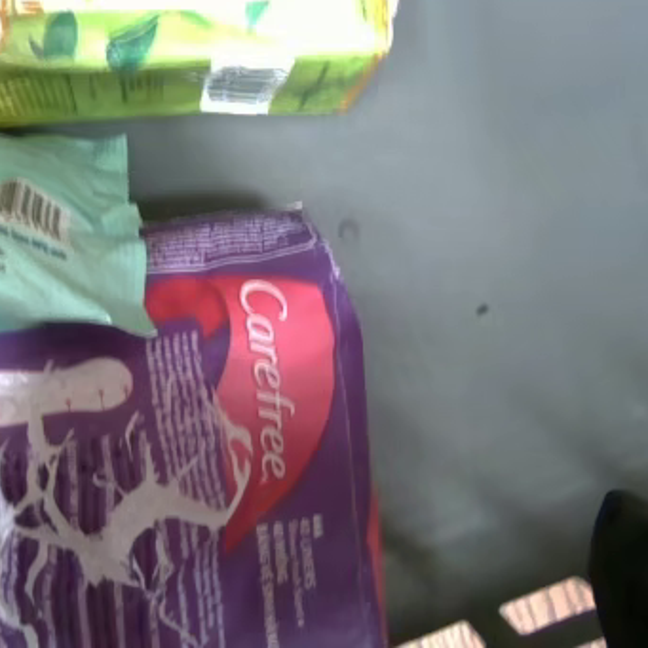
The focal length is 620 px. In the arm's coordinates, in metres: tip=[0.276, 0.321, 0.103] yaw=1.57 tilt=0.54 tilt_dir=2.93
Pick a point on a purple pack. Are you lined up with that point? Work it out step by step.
Purple pack: pixel (145, 466)
Where the gripper would land: (240, 495)
Gap right in the picture ≈ -0.017 m
Gap up in the picture ≈ 0.006 m
Picture right, in the arm's axes = (cos(yaw), sin(yaw)) = (cos(1.57), sin(1.57)) = (0.001, 1.000)
Picture up, in the arm's axes = (-sin(yaw), cos(yaw)) = (-1.000, 0.001)
Move = gap right × picture right + gap up × picture up = -0.017 × (0.001, 1.000) + 0.006 × (-1.000, 0.001) = (-0.006, -0.017) m
Target = tip + move = (0.276, 0.321) + (-0.006, -0.017) = (0.270, 0.304) m
Distance to move = √((-0.006)² + (-0.017)²) = 0.018 m
Lined up (within 0.02 m)? 0.018 < 0.02, so yes
